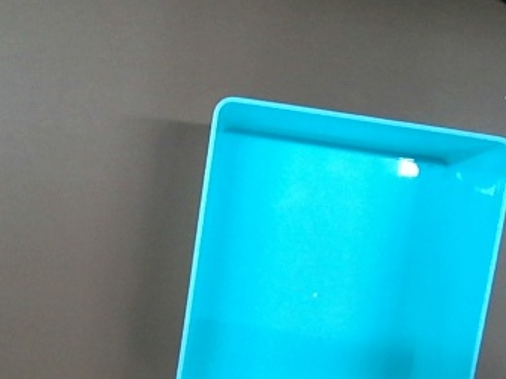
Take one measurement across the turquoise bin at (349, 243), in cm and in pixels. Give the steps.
Real size ≈ 25.7 cm
Opposite edges: (191, 290), (481, 331)
Apparent size = sqrt((481 - 191)^2 + (331 - 290)^2) = 293 px
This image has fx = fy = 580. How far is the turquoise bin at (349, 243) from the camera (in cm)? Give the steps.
Depth = focal length * real size / apparent size = 580 * 25.7 / 293 = 50.9 cm
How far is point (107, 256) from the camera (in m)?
0.561
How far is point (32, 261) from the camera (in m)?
0.560
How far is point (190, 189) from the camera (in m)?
0.556
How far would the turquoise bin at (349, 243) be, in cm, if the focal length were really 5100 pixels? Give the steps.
Depth = focal length * real size / apparent size = 5100 * 25.7 / 293 = 447.3 cm
